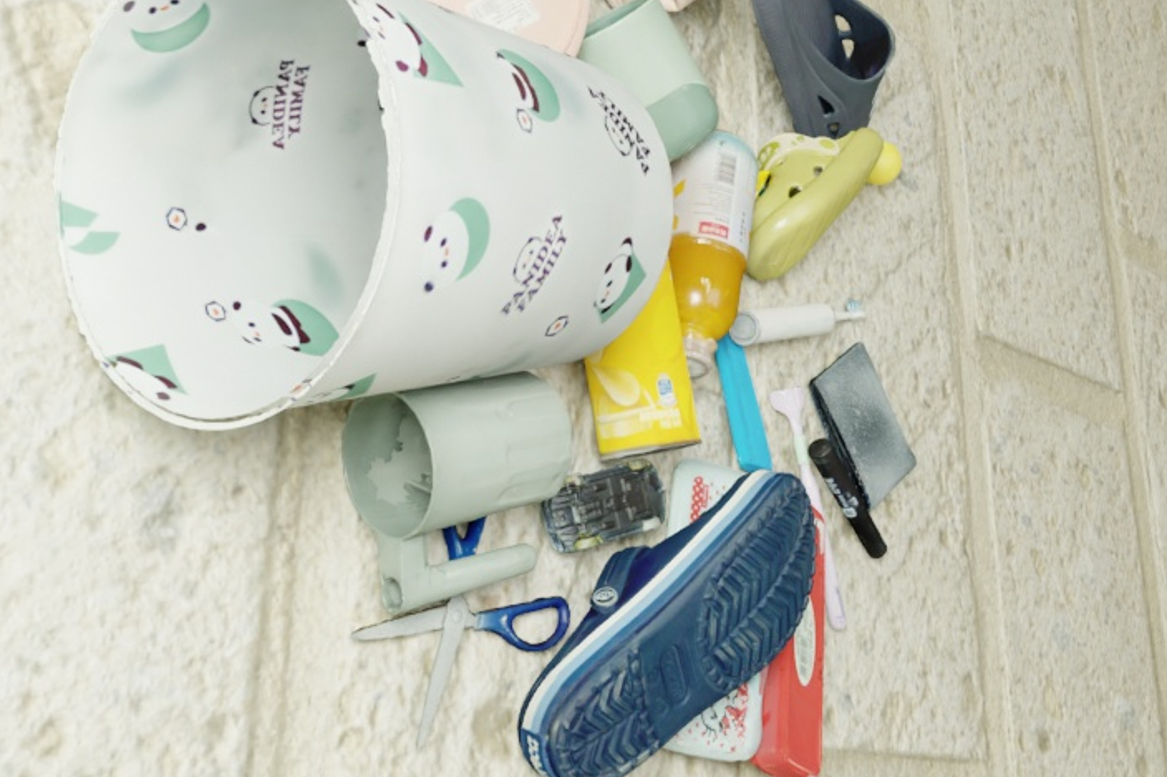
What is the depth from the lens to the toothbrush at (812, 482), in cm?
117.5
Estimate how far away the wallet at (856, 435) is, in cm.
126.3
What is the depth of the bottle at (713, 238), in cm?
110.3
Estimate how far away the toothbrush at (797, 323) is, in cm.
121.8
